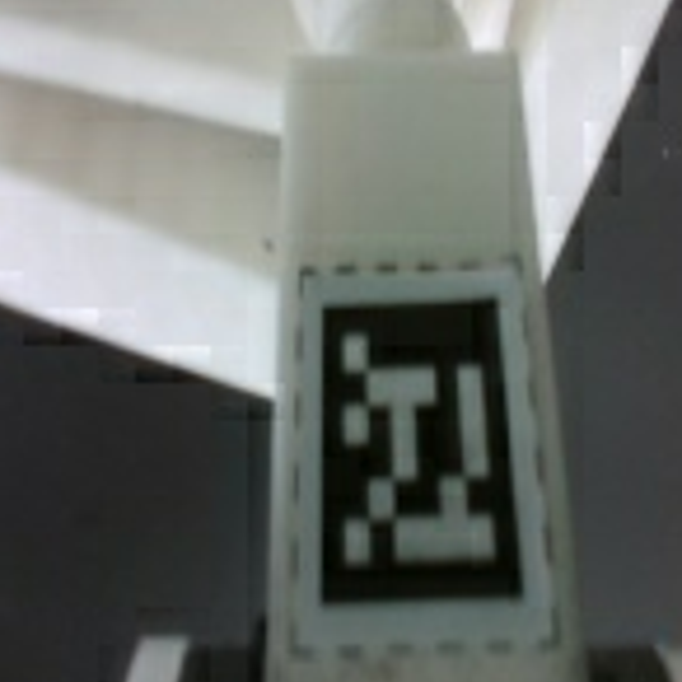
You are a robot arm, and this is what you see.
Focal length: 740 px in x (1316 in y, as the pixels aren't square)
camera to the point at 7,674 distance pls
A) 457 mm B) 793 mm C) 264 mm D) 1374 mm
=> C)
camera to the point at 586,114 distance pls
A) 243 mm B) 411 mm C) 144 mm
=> C)
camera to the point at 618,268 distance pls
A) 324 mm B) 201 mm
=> B)
